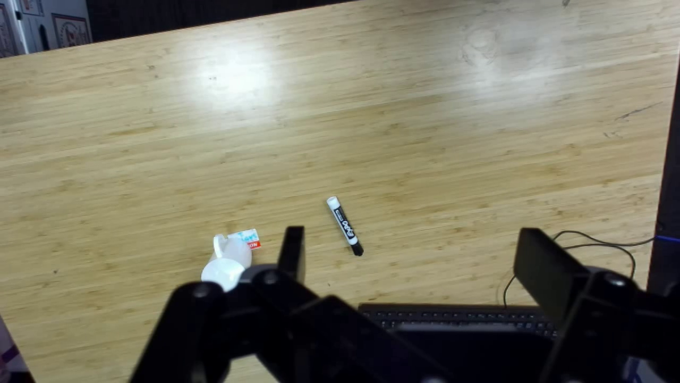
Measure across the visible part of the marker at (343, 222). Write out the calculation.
True size: about 11.8 cm
Endpoints: (330, 197), (360, 255)
Size in pixels = sqrt((360 - 330)^2 + (255 - 197)^2) = 65 px
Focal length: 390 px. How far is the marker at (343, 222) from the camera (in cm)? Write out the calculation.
Depth = focal length * true size / size in pixels = 390 * 11.8 / 65 = 70.8 cm
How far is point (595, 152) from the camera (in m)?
0.677
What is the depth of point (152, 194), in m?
0.645
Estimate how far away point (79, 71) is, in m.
0.573
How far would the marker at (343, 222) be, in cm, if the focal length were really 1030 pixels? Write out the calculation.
Depth = focal length * true size / size in pixels = 1030 * 11.8 / 65 = 187.0 cm
